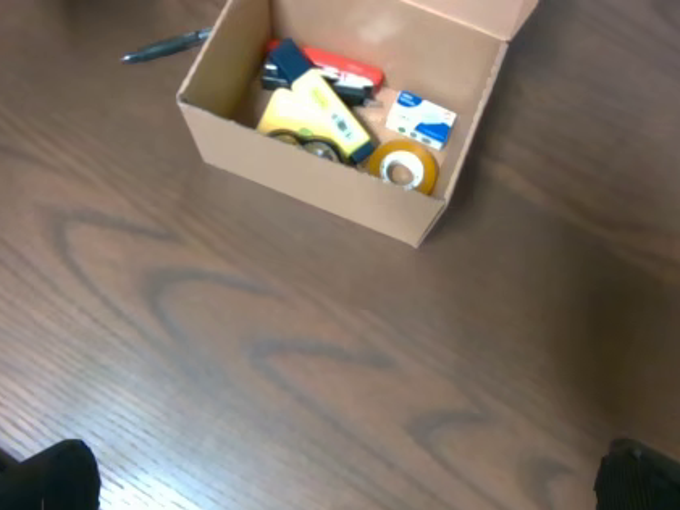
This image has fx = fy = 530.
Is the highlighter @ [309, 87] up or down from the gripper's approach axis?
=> up
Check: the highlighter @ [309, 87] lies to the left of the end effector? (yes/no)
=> yes
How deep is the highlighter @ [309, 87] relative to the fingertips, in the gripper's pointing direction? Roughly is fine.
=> ~0.37 m
